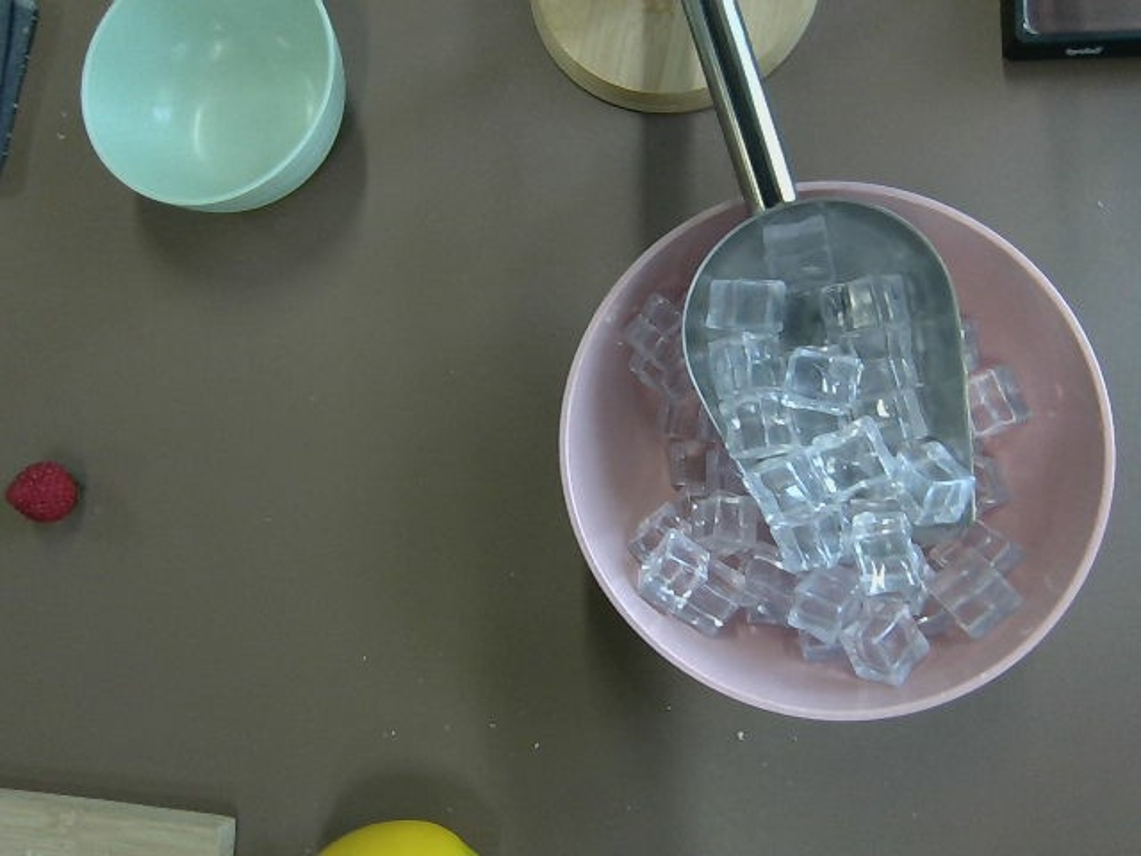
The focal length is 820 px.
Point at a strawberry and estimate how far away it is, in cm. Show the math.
Position in the image: (45, 491)
Edge pixels: (23, 471), (68, 516)
Span in pixels = √((68 - 23)² + (516 - 471)²) = 64 px
Real span ≈ 3.2 cm
Depth = focal length · real span / span in pixels = 820 · 3.2 / 64 = 41.0 cm
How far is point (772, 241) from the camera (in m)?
0.314
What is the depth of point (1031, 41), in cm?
39.2
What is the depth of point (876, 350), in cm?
31.2
